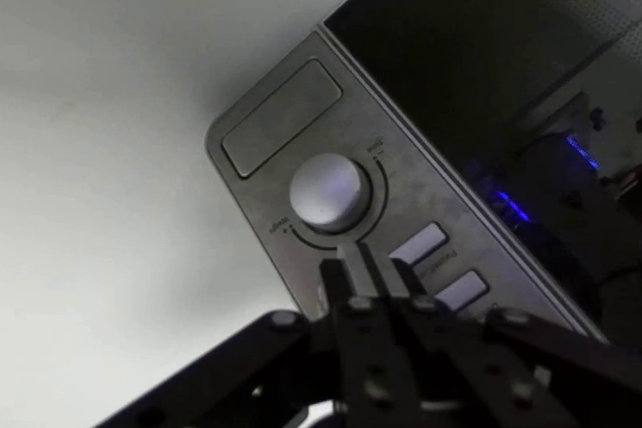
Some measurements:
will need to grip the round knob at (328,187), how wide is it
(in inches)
1.2 in
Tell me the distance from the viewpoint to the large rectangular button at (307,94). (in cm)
23.8 cm
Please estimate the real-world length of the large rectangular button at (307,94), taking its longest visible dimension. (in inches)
2.3 in
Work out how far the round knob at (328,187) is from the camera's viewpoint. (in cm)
20.8 cm
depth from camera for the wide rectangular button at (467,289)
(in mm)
184 mm
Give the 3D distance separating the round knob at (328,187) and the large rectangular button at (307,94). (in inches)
2.1 in
